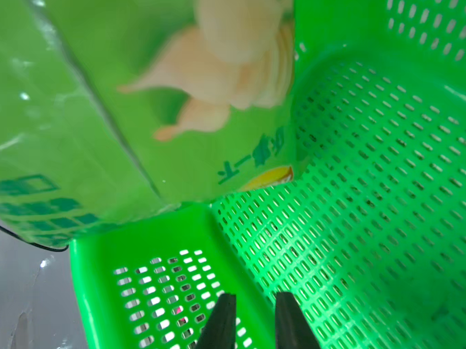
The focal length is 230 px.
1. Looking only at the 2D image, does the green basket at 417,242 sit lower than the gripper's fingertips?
No
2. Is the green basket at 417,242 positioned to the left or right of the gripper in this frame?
Right
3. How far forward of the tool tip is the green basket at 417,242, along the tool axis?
About 44 mm
